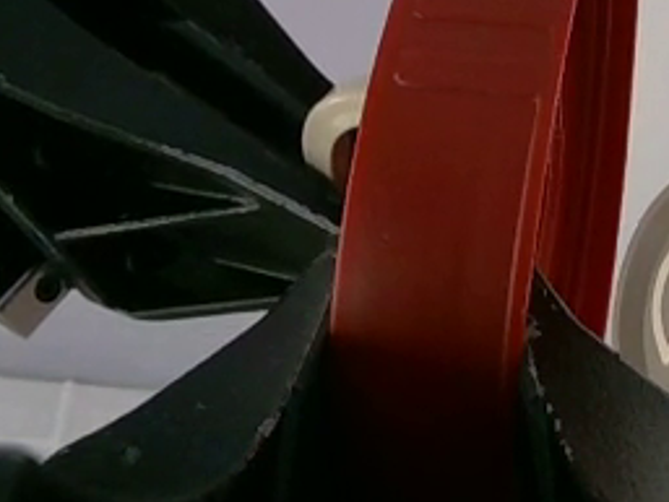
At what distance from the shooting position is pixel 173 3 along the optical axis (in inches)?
6.99

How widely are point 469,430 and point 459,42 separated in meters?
0.04

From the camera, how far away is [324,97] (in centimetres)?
17.4

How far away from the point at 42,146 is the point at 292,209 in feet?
0.19

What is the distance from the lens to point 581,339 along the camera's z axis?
100mm

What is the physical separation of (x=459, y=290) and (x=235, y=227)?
0.09 m

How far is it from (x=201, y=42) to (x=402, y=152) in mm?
86

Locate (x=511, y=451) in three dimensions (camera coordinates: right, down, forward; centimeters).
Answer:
(1.3, 1.5, 7.6)

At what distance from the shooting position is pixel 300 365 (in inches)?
3.82

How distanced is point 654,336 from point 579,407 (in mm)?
324

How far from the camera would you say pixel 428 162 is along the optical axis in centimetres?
10.1

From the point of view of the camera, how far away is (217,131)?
16.9cm

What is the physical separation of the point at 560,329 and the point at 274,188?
0.07 meters

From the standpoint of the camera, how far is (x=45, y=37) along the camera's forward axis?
0.17 metres

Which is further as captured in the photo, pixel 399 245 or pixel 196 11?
pixel 196 11

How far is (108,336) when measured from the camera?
2.944 ft

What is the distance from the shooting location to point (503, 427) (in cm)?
8.3

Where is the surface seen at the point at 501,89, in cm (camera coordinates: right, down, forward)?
(1.7, -1.6, 10.0)

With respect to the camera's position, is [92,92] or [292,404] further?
[92,92]

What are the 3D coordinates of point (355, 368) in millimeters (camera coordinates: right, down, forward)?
(2, 11, 96)
